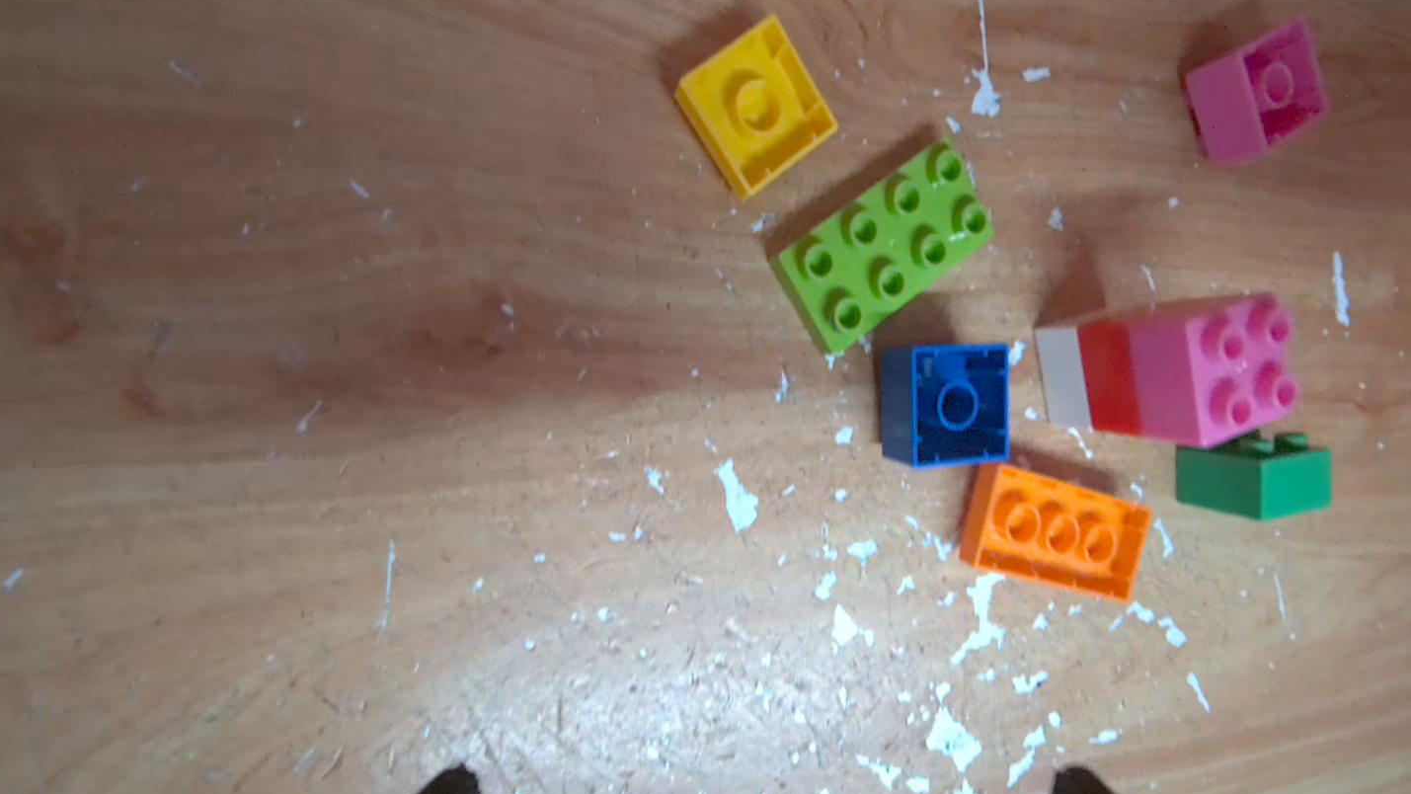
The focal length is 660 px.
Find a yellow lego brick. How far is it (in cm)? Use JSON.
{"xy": [753, 105], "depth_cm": 18.0}
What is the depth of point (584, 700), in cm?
18.6
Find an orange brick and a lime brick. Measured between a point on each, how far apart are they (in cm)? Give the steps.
Orange brick: at (1050, 532), depth: about 22.1 cm
Lime brick: at (918, 224), depth: about 19.5 cm
Offset in the image plane: about 10.2 cm
Depth offset = 22.1 - 19.5 = 2.6 cm
Straight-line distance = sqrt(offset in the image plane^2 + depth offset^2) = sqrt(10.2^2 + 2.6^2) = 10.5 cm
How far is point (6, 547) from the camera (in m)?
0.146
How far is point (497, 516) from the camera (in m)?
0.176
